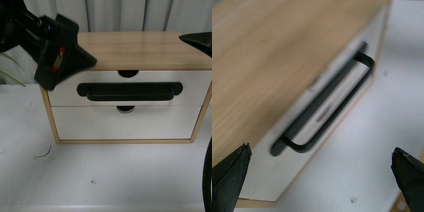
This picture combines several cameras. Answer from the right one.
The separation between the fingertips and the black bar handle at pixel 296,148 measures 0.103 metres.
